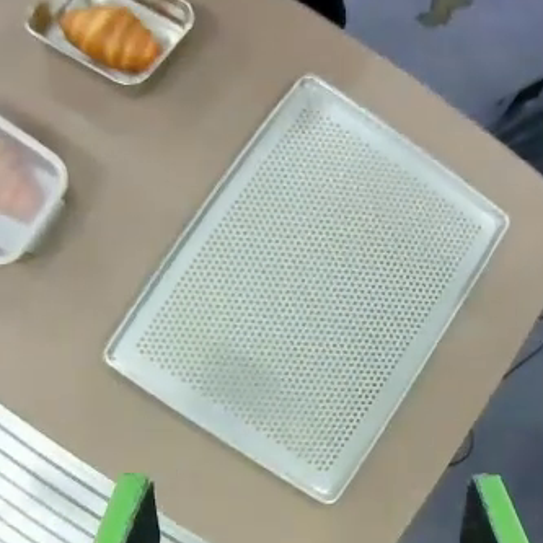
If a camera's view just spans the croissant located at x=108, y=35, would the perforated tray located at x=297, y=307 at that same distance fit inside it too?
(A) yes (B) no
(B)
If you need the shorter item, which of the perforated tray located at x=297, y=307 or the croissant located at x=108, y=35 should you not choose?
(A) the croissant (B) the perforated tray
(B)
